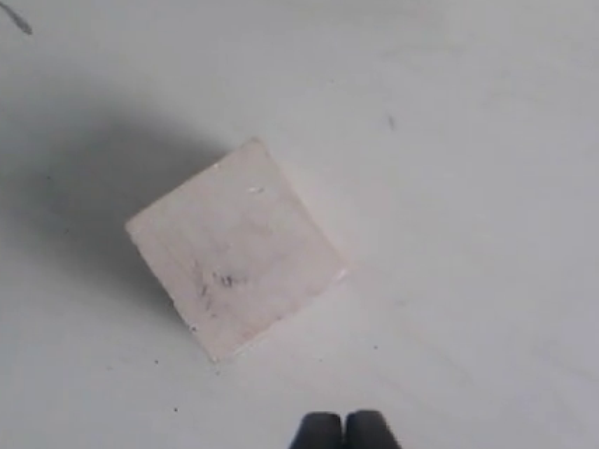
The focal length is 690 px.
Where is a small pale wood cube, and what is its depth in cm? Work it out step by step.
Pixel: (240, 256)
Edges: (191, 180), (281, 318)
Span in pixels = √((281 - 191)² + (318 - 180)²) = 165 px
Actual span ≈ 3.9 cm
Depth = focal length × actual span / span in pixels = 690 × 3.9 / 165 = 16.3 cm
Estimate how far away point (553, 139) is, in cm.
20.3
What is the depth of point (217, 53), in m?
0.205
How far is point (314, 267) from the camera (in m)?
0.162
